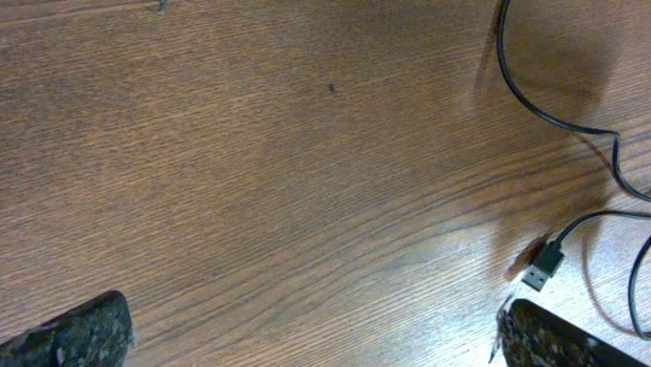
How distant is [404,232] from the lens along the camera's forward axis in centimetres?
22.5

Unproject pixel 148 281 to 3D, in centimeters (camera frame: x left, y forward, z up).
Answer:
(8.4, 18.6, -4.7)

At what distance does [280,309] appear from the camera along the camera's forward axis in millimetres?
205

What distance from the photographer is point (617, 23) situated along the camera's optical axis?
271 millimetres

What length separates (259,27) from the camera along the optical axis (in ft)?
0.653

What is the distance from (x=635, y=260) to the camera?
279 millimetres

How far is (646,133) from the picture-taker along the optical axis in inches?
11.03

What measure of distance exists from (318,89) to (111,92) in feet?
0.329

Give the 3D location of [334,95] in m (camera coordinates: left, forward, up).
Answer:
(-0.005, 0.211, 0.047)

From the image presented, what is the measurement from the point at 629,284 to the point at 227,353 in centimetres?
27.9

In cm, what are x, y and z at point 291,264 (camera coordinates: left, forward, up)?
(1.8, 20.6, -4.3)

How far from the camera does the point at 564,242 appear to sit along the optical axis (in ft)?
0.853

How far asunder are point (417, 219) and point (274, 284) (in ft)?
0.292

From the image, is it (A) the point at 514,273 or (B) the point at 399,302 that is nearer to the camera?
(B) the point at 399,302

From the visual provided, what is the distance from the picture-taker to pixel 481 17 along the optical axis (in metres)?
0.238

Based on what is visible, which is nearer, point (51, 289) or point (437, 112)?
point (51, 289)

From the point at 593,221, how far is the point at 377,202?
163mm

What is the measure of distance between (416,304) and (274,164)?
0.116 metres

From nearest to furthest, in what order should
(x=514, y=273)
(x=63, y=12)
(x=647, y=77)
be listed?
(x=63, y=12), (x=514, y=273), (x=647, y=77)

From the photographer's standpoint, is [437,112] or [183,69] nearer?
[183,69]

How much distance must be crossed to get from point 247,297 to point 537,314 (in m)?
0.146

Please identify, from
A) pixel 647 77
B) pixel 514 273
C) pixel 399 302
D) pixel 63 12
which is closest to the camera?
pixel 63 12

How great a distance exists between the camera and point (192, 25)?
0.622ft
